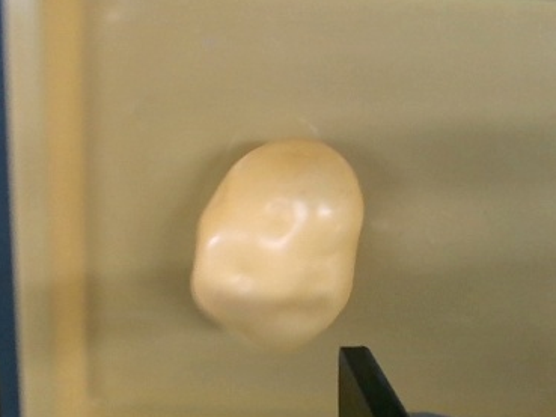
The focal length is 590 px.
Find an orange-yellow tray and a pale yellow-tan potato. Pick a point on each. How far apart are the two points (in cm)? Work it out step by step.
Orange-yellow tray: pixel (44, 175), depth ≈ 25.0 cm
Pale yellow-tan potato: pixel (279, 243), depth ≈ 23.9 cm
Offset across the image ≈ 10.3 cm
Depth offset = 25.0 − 23.9 = 1.1 cm
Total distance = √(offset across the image² + depth offset²) = √(10.3² + 1.1²) = 10.4 cm
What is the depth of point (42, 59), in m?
0.240
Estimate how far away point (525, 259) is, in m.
0.281
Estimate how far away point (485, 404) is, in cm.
30.1
